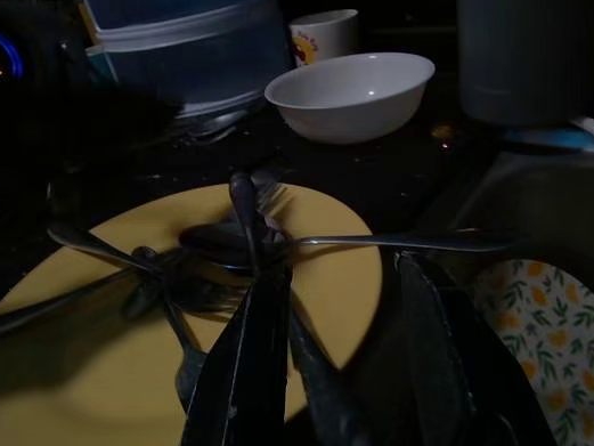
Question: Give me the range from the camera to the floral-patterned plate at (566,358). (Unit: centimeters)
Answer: approx. 37.5 cm

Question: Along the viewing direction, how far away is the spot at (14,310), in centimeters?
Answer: approx. 25.3 cm

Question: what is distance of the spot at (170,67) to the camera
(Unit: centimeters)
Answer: approx. 52.0 cm

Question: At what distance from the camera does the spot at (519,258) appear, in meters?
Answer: approx. 0.394 m

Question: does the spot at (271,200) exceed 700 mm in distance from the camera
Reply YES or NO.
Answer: NO

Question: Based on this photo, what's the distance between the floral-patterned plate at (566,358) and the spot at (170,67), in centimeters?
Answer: approx. 49.3 cm

